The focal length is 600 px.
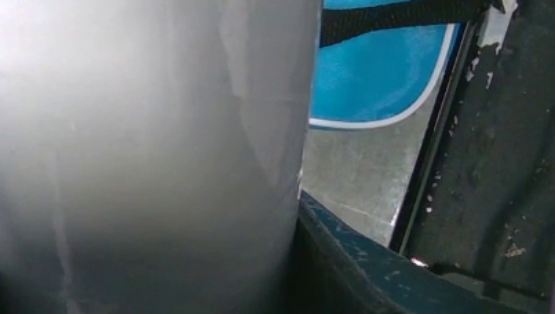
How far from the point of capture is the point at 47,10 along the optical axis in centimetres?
5.9

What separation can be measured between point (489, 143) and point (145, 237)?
243 millimetres

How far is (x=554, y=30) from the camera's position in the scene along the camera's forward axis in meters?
0.29

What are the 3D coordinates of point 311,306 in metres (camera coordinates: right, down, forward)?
(0.006, 0.027, 0.111)

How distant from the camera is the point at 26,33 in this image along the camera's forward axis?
6.0 centimetres

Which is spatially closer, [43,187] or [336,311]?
[43,187]

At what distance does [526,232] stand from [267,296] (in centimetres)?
22.0

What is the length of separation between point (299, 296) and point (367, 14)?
174mm

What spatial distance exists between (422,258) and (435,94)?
77mm

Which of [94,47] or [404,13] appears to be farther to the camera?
[404,13]

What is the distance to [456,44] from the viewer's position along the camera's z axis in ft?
0.96

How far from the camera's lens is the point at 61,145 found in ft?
0.23

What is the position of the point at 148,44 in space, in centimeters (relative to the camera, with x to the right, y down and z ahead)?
(-1.4, -1.2, 6.3)

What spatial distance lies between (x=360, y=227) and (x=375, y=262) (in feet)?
0.66

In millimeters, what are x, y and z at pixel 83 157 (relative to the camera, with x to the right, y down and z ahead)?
(-24, 0, 70)

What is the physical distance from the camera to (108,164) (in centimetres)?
7.1

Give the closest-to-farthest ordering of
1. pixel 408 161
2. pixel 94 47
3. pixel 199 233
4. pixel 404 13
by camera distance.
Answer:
pixel 94 47 → pixel 199 233 → pixel 404 13 → pixel 408 161

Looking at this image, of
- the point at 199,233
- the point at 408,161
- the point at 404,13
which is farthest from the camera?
the point at 408,161

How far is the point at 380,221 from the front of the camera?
0.971 ft

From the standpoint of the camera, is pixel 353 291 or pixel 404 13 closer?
pixel 353 291

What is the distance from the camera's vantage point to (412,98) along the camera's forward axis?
27.3cm

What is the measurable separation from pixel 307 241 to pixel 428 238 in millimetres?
196

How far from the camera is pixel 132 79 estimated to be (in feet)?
0.21
